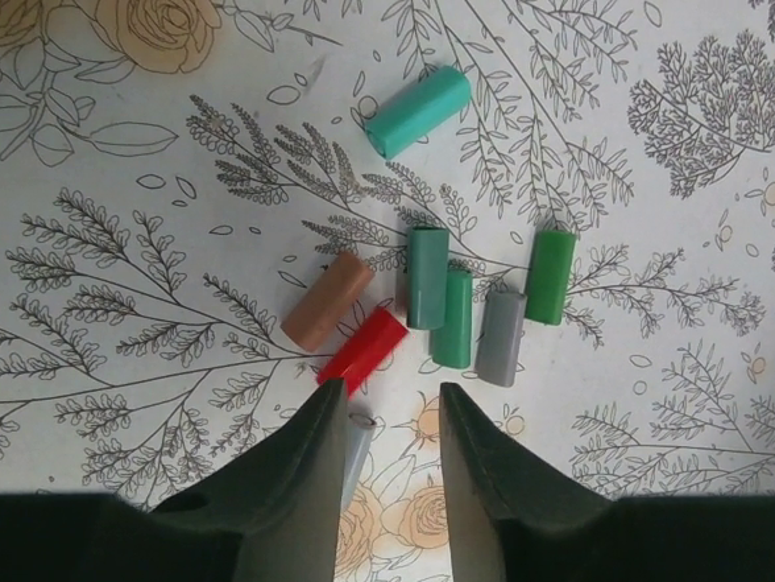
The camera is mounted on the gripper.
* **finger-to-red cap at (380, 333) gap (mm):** 26
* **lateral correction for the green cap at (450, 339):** right
